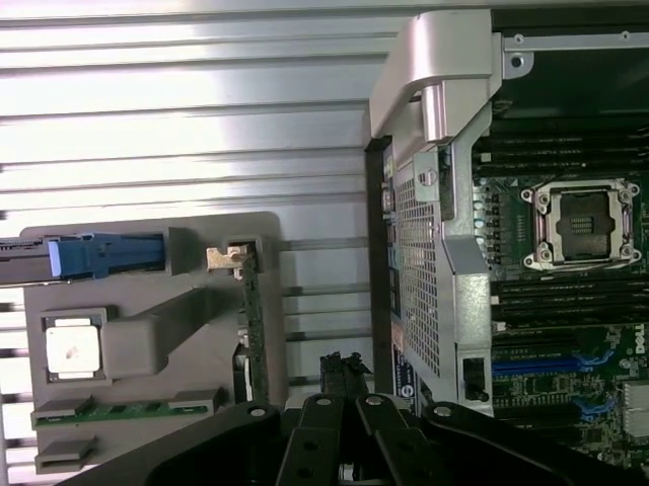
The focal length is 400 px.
**Question:** Depth estimate for the gpu at (255,325), please. I need it in cm. Use a full sentence.
**Answer:** The distance from the camera to the gpu at (255,325) comes out to 28.0 centimetres.

**Question:** what depth is the point at (618,24) at
I need it in cm. Use a full sentence.
**Answer:** The range from the camera to the point at (618,24) is 18.0 centimetres.

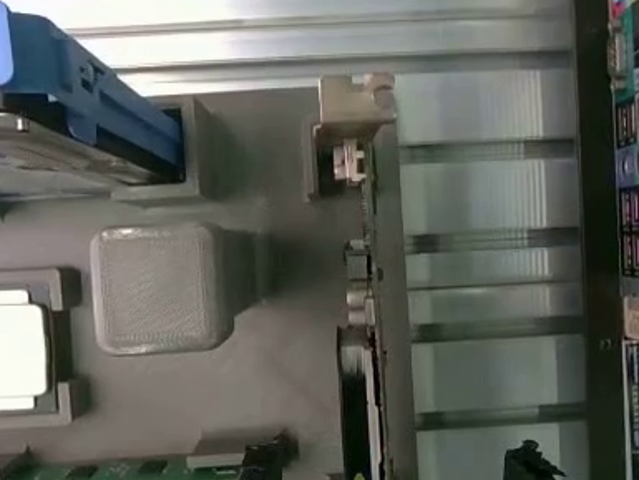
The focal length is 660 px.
**Question:** Depth estimate for the point at (133,178), please. I need it in cm. Use a full sentence.
**Answer:** The distance from the camera to the point at (133,178) comes out to 23.6 centimetres.

**Question:** what depth is the gpu at (364,422) at
I need it in cm. Use a full sentence.
**Answer:** The range from the camera to the gpu at (364,422) is 20.7 centimetres.

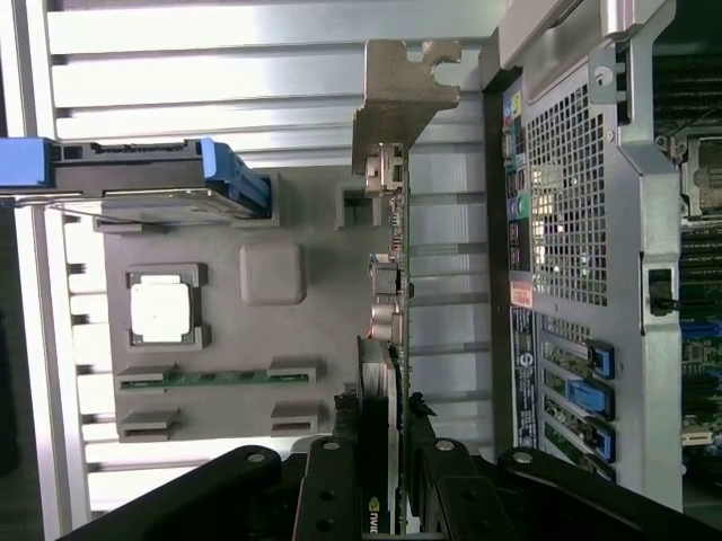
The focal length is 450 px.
**Question:** Depth estimate for the silver bracket at (401,91), please. I need it in cm. Use a full sentence.
**Answer:** The distance from the camera to the silver bracket at (401,91) comes out to 10.9 centimetres.

**Question:** what depth is the point at (517,473) at
I need it in cm. Use a full sentence.
**Answer:** The range from the camera to the point at (517,473) is 9.6 centimetres.

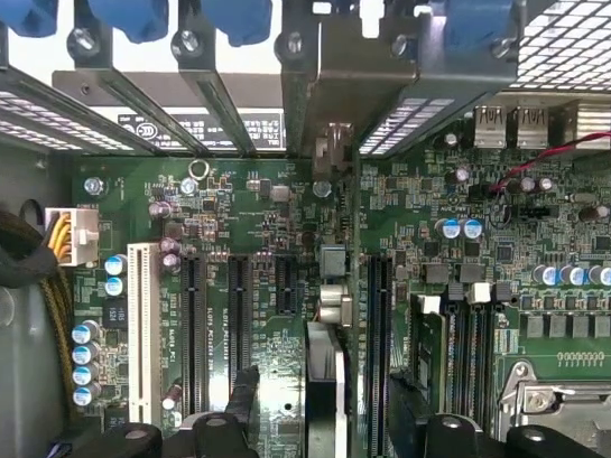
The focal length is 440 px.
**Question:** Depth estimate for the gpu at (327,408), please. I need it in cm. Use a full sentence.
**Answer:** The distance from the camera to the gpu at (327,408) comes out to 12.8 centimetres.

**Question:** what depth is the motherboard at (284,262) at
I need it in cm. Use a full sentence.
**Answer:** The range from the camera to the motherboard at (284,262) is 19.2 centimetres.

